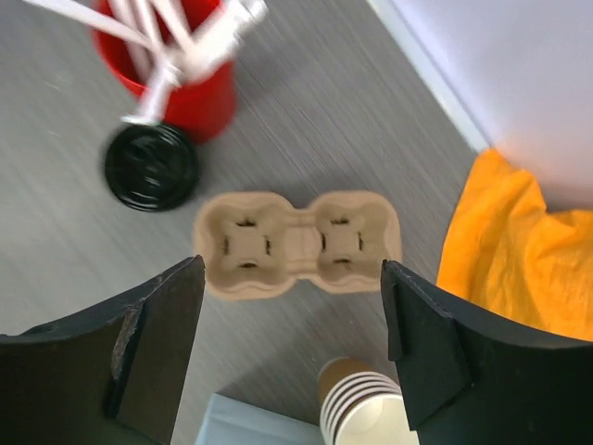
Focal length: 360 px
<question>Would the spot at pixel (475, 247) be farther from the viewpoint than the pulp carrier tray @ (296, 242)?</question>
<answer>yes</answer>
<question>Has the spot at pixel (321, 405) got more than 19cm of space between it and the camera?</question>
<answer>yes</answer>
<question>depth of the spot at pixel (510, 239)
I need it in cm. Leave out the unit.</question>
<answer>39</answer>
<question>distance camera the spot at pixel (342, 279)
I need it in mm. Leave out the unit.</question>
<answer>378</answer>
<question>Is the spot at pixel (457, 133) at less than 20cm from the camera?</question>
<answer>no</answer>
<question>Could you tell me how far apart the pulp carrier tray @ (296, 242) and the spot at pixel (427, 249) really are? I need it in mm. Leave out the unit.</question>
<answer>195</answer>
